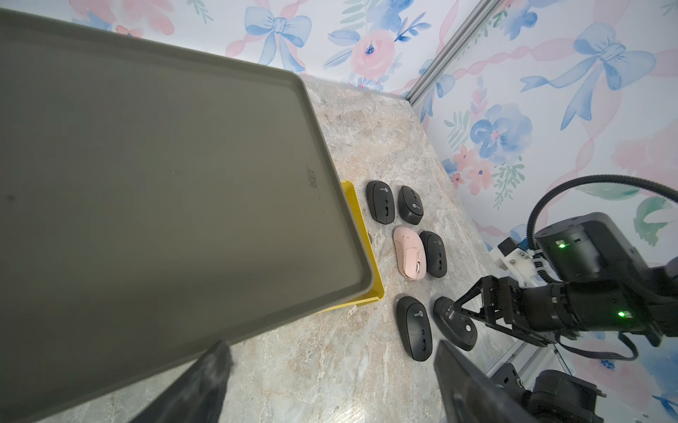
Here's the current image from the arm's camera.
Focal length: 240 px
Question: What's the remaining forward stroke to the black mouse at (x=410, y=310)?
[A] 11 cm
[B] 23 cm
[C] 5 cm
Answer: [B] 23 cm

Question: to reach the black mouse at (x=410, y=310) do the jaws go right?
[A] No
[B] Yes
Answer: [B] Yes

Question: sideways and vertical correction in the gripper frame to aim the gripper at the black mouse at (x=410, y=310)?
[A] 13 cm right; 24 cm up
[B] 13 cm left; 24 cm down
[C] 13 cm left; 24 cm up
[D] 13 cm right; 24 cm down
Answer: [D] 13 cm right; 24 cm down

